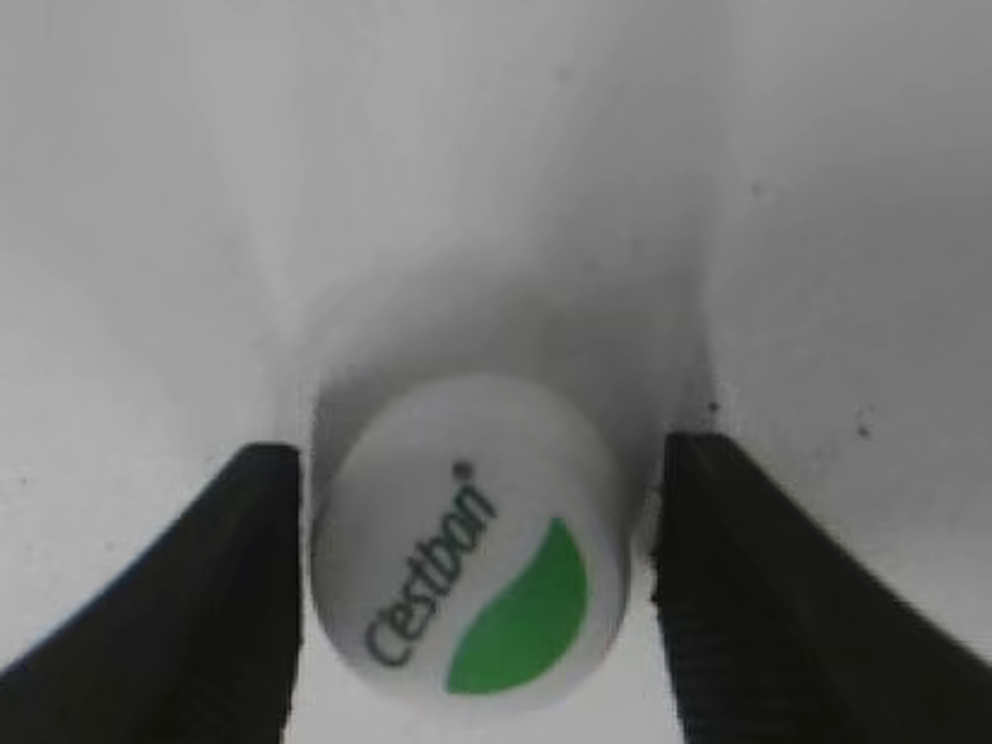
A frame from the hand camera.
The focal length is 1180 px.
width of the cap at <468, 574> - 1.1 inches
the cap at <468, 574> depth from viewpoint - 4.2 inches
